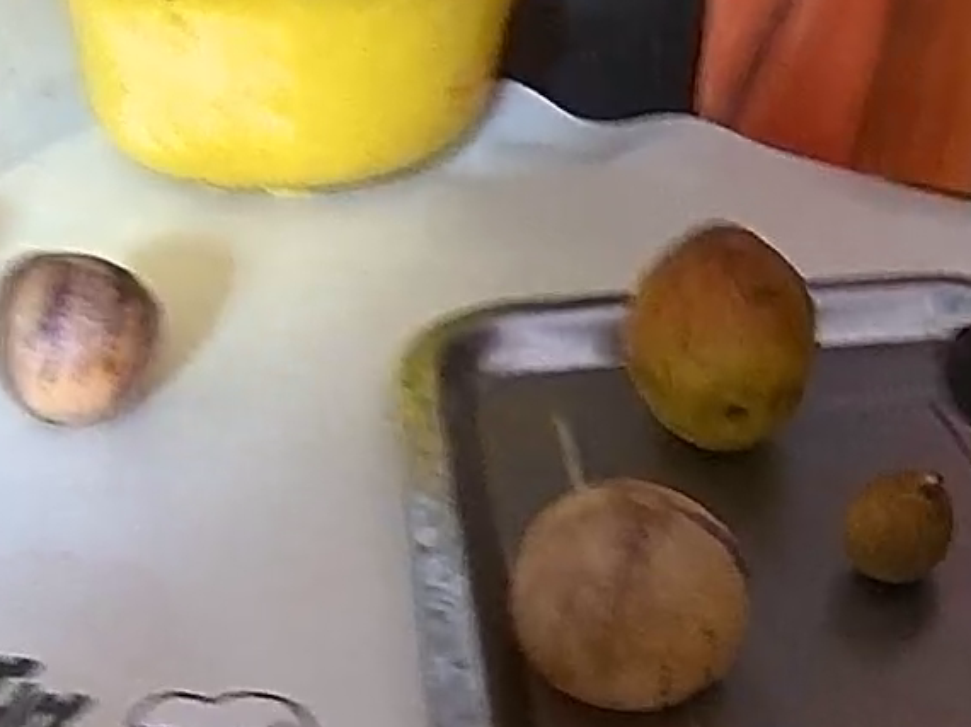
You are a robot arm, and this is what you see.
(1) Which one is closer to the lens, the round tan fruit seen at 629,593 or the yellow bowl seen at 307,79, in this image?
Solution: Weighing the round tan fruit seen at 629,593 against the yellow bowl seen at 307,79 for camera distance, the nearer is the round tan fruit.
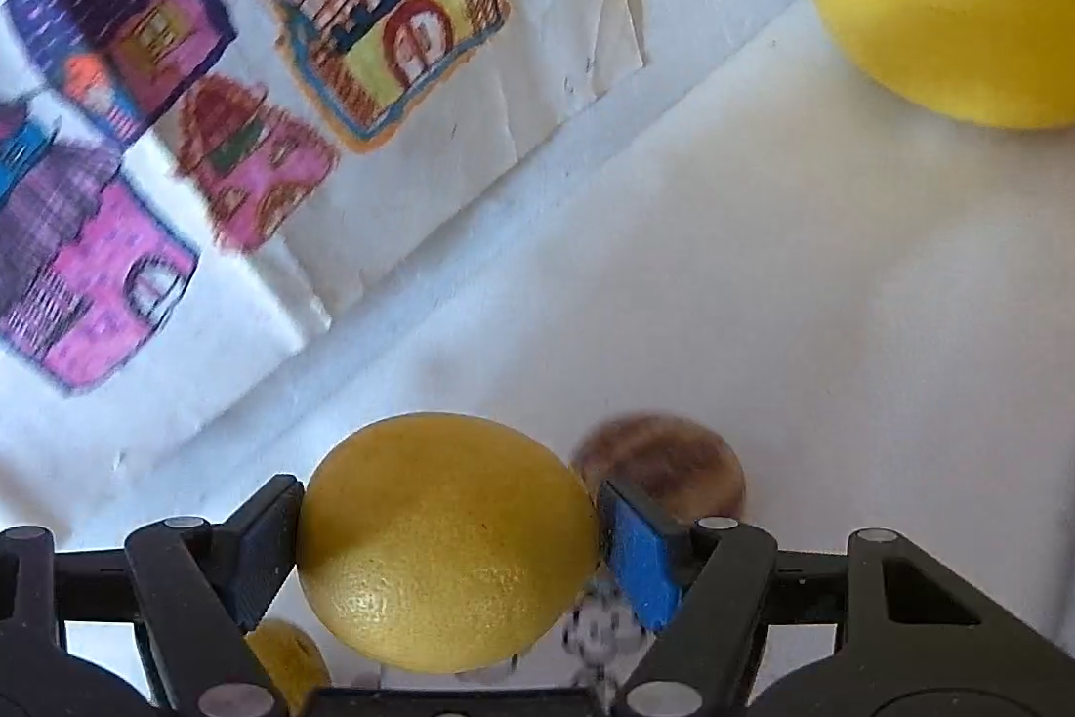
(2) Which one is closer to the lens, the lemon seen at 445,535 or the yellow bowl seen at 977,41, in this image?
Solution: Weighing the lemon seen at 445,535 against the yellow bowl seen at 977,41 for camera distance, the nearer is the lemon.
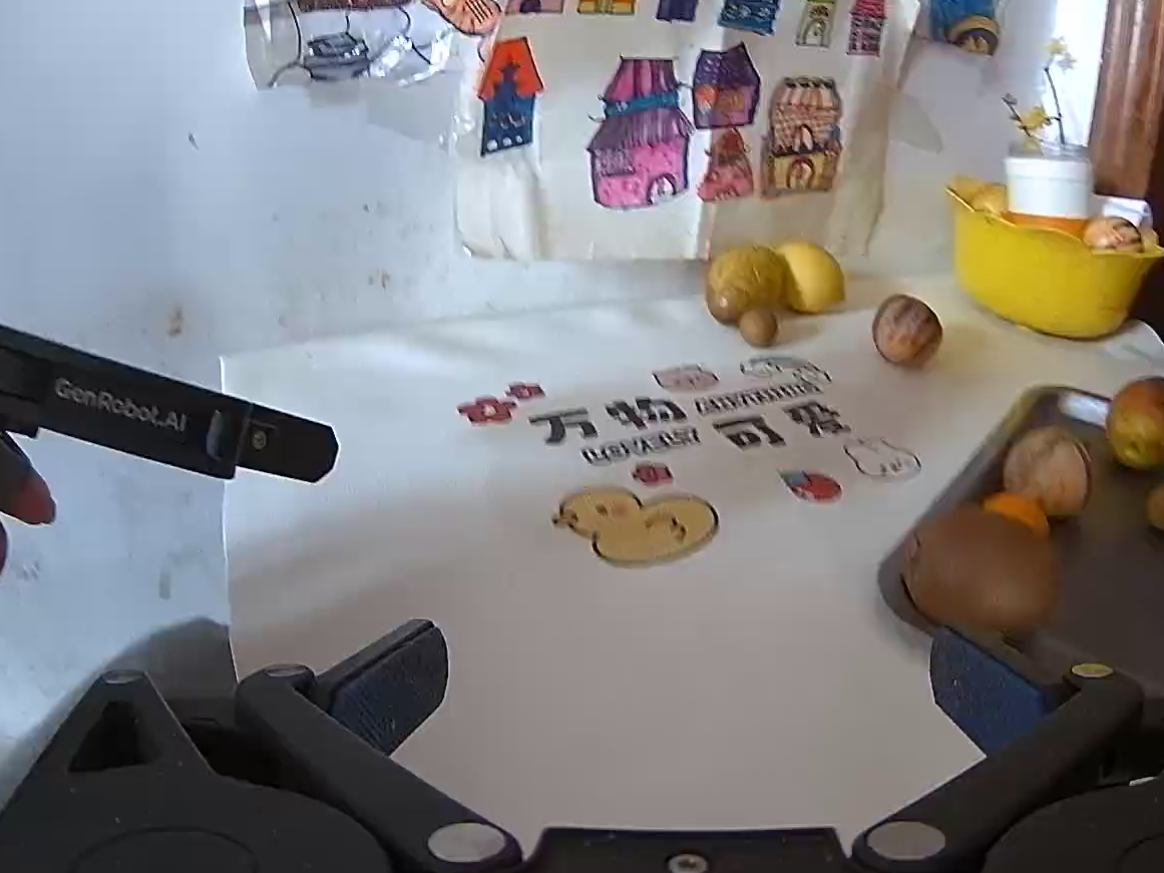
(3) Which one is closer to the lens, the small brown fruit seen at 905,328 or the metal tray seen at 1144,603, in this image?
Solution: Weighing the small brown fruit seen at 905,328 against the metal tray seen at 1144,603 for camera distance, the nearer is the metal tray.
